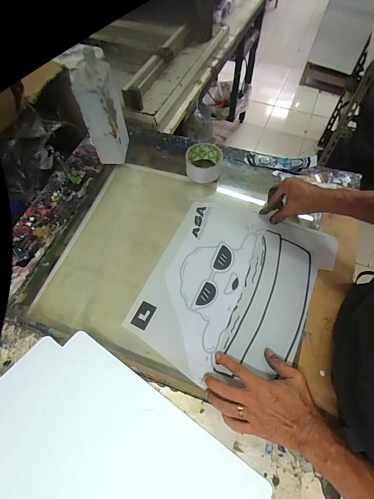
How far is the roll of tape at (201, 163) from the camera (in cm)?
60.6
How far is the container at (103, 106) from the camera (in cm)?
55.9
